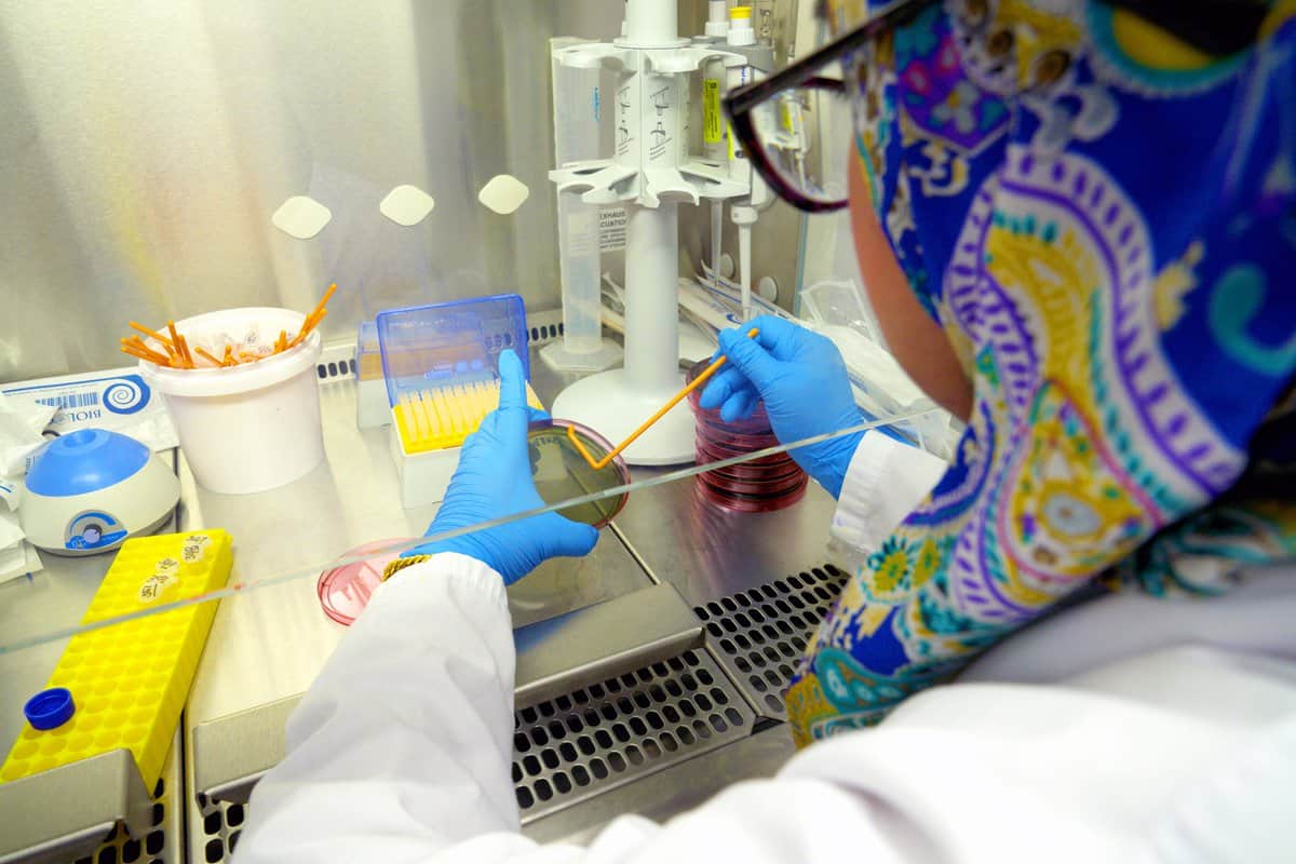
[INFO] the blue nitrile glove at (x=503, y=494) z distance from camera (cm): 65.8
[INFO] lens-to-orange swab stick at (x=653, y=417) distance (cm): 79.6
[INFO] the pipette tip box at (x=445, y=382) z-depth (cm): 80.0
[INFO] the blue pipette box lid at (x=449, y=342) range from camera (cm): 81.5
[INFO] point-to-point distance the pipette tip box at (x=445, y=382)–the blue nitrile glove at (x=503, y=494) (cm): 17.5
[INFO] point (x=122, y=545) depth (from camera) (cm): 68.5
